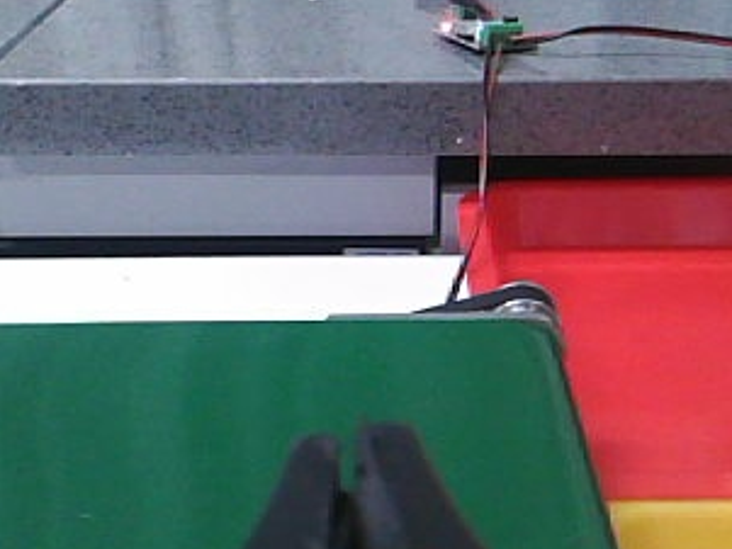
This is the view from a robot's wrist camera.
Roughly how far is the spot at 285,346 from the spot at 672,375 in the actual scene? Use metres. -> About 0.190 metres.
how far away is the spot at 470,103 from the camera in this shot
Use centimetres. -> About 56.2 centimetres.
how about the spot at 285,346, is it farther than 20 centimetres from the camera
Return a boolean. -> True
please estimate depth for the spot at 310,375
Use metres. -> About 0.370 metres.
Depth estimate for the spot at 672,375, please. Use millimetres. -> About 500 millimetres.
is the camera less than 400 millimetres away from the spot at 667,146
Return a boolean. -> False
